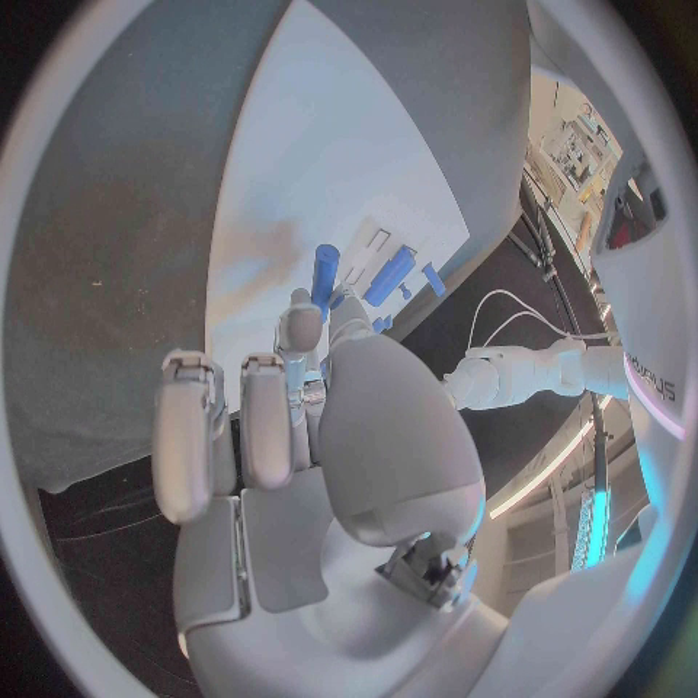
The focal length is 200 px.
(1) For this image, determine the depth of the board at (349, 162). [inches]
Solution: It's 4 in away.
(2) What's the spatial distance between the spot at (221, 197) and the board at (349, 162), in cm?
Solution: I get 7 cm.
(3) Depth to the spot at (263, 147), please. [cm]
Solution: Depth: 7 cm.
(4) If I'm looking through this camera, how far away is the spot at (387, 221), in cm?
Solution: It's 16 cm away.
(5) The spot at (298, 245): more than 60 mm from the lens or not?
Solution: Yes
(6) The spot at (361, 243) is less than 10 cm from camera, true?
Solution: No
